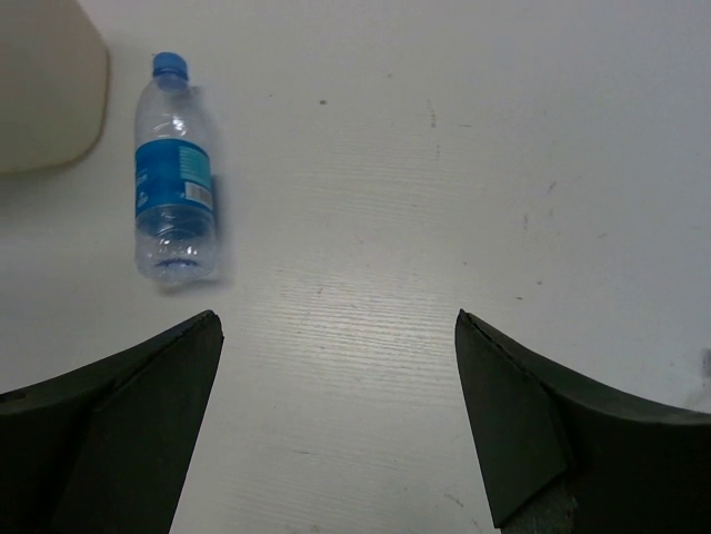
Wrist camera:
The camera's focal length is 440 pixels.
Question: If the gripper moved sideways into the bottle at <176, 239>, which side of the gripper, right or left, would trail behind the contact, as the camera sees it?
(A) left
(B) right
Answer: B

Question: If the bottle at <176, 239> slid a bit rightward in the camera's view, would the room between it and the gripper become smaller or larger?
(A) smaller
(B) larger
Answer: A

